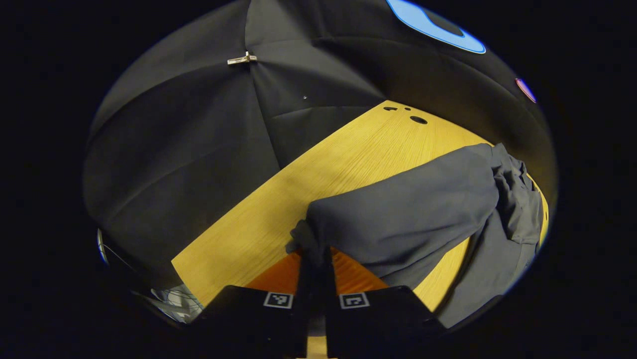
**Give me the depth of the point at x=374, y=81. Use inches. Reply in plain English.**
In camera coordinates, the point at x=374, y=81 has a depth of 16.5 in.

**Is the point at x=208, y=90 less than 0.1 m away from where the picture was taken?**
No.

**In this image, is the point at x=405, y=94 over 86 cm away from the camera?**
No.

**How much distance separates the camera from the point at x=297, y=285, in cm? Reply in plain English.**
The z-distance from the camera to the point at x=297, y=285 is 7.8 cm.

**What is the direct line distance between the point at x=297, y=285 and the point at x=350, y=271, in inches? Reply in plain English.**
distance from the point at x=297, y=285 to the point at x=350, y=271 is roughly 1.5 in

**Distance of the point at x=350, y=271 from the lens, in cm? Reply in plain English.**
The point at x=350, y=271 is at a depth of 9.4 cm.

